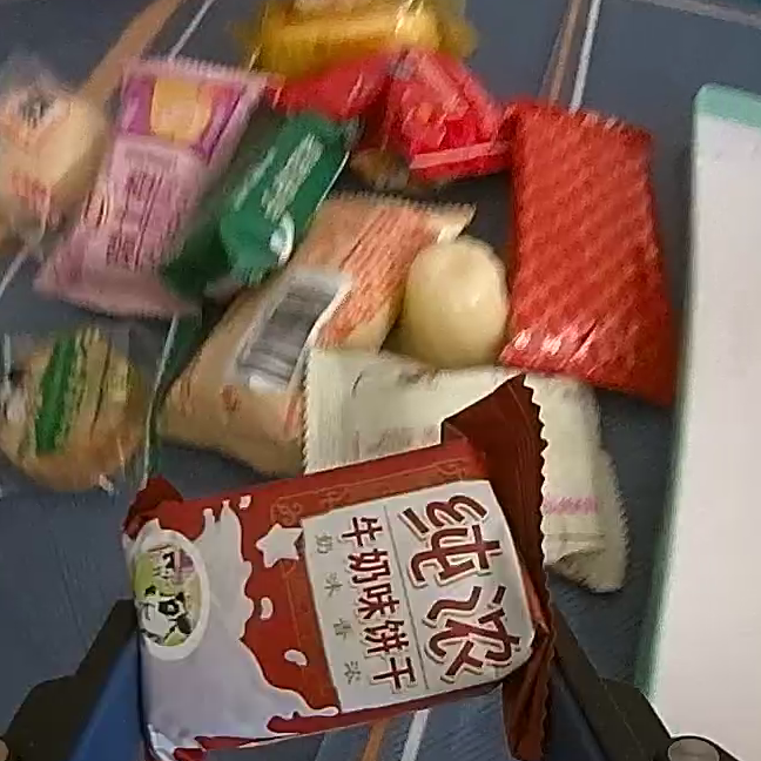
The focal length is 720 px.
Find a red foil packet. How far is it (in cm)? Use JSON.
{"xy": [376, 588], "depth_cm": 10.6}
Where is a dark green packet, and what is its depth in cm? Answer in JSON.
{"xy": [265, 201], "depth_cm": 21.2}
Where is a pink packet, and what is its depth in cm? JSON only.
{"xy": [181, 112], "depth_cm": 24.0}
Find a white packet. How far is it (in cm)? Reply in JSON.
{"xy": [370, 403], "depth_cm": 17.9}
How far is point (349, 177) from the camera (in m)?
0.268
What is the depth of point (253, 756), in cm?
17.4
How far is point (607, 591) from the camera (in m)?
0.180
